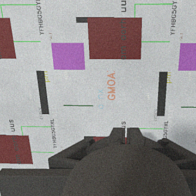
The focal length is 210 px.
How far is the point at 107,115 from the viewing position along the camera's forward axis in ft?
0.586

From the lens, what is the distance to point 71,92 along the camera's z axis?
0.580 feet

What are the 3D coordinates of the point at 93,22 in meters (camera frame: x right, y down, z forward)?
(-0.003, -0.056, 0.156)

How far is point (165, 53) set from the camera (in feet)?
0.509

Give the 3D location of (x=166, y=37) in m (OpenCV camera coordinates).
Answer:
(0.052, -0.046, 0.151)

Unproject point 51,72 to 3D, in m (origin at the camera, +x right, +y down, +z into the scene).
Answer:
(-0.037, -0.020, 0.174)

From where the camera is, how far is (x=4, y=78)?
0.596 feet

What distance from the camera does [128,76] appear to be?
16.5 cm

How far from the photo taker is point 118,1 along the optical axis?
0.149m

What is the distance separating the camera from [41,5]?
0.521 feet

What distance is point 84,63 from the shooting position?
0.549 ft

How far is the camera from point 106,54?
16.2 centimetres
